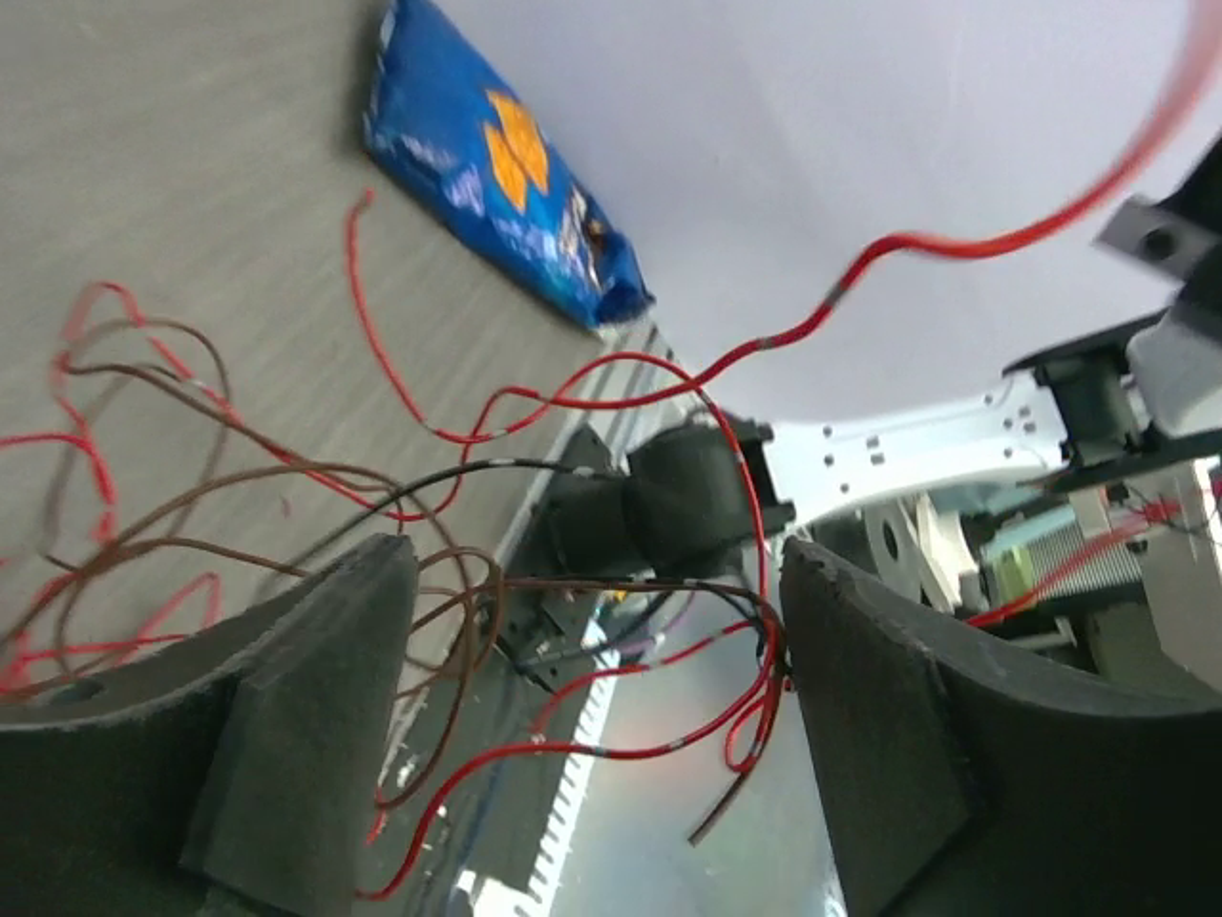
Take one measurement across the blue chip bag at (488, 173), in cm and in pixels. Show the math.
Physical span ≈ 25.9 cm
Edge pixels: (380, 54), (622, 322)
Span in pixels = √((622 - 380)² + (322 - 54)²) = 361 px
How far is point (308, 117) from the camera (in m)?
0.431
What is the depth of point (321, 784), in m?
0.100
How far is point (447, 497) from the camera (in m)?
0.426
